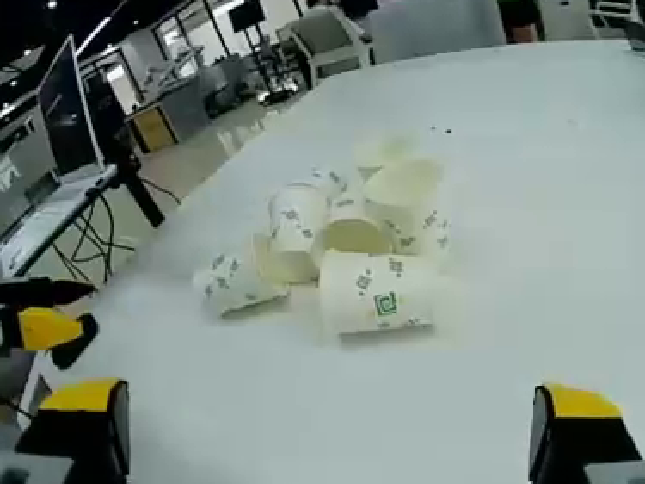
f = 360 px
depth reading for the paper cup near (367,291): 258 millimetres
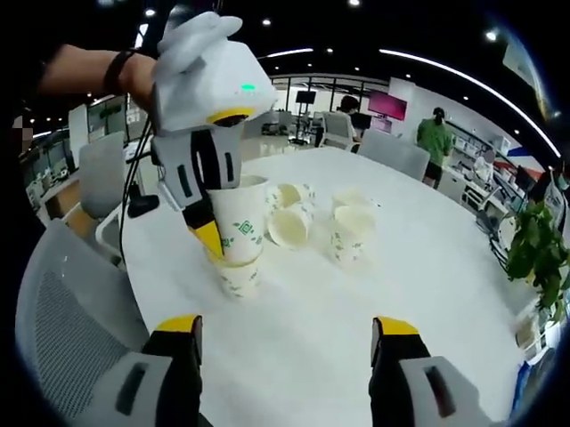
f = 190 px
depth reading for the paper cup near (238,206): 161 millimetres
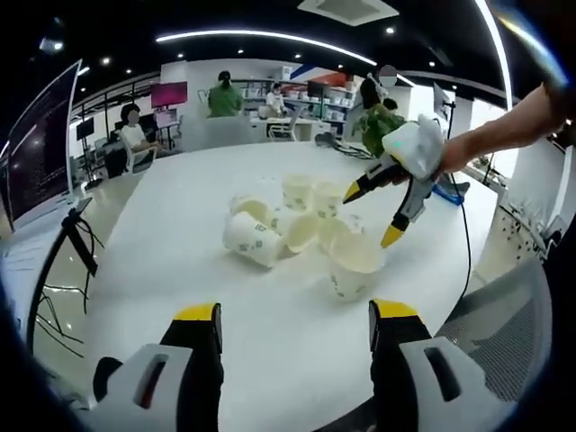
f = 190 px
depth reading for the paper cup near (248,238): 280 millimetres
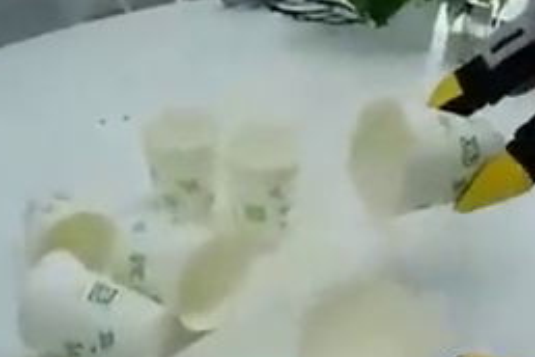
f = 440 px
depth reading for the paper cup near (413,154): 225 millimetres
